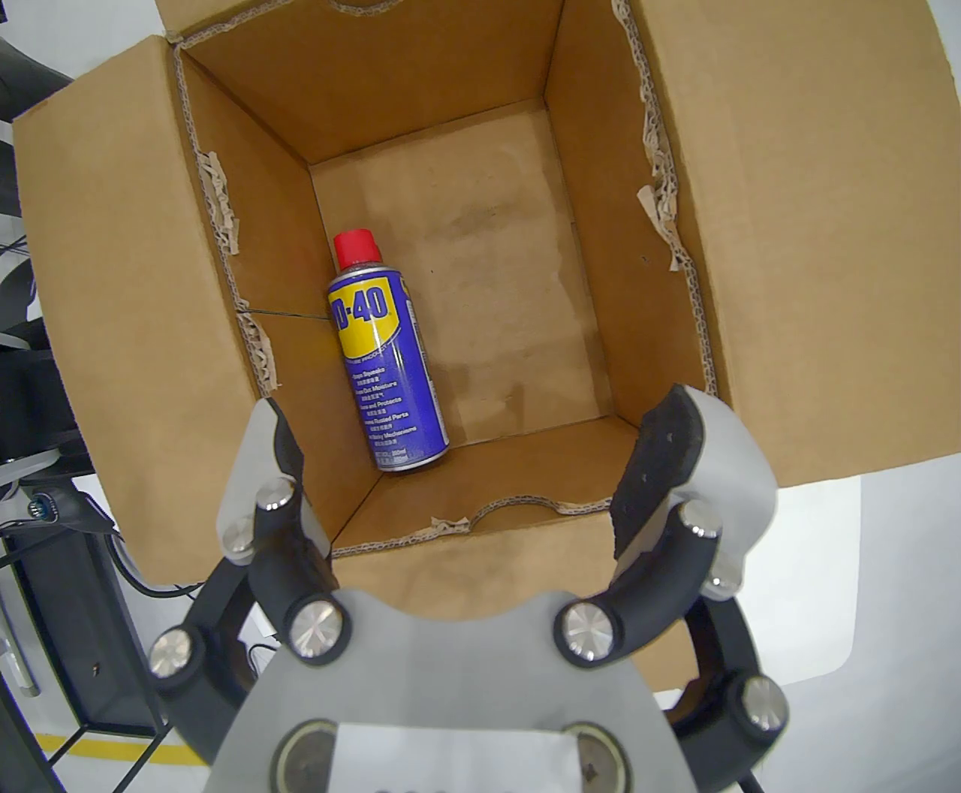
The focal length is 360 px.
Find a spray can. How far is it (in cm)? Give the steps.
Position in the image: (387, 366)
Endpoints: (350, 230), (415, 469)
Span in pixels = sqrt((415 - 350)^2 + (469 - 230)^2) = 248 px
Physical span: about 19.3 cm
Depth = focal length * physical span / span in pixels = 360 * 19.3 / 248 = 28.0 cm
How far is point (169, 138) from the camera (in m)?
0.169
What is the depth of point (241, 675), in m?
0.067
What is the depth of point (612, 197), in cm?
21.9
